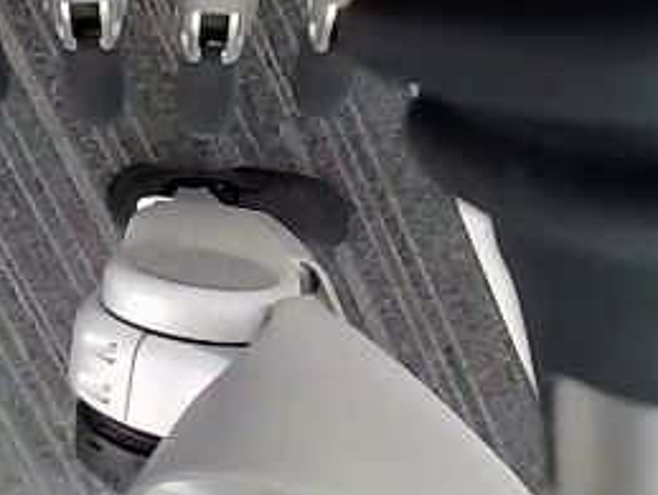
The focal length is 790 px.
point (x=191, y=308) or point (x=6, y=118) nearer to camera
Reply in plain English.
Answer: Looks like point (x=191, y=308).
Depth reading at point (x=100, y=110)? Reply in plain English.
Answer: Point (x=100, y=110) sits about 18.2 centimeters away.
What's the depth of point (x=372, y=135) in this frame? Reply in plain English.
Answer: Estimated at 66.0 centimeters.
checking depth order, point (x=351, y=417) or point (x=595, y=234) nearer the camera? Reply in plain English.
Answer: Point (x=595, y=234) is closer.
What's the range from the camera to point (x=298, y=24)? Reply in plain English.
Answer: It's about 63.8 centimeters away.
Estimate the distance that separates point (x=100, y=110) and point (x=298, y=24). Reply in plain English.
Answer: approx 47.9 centimeters
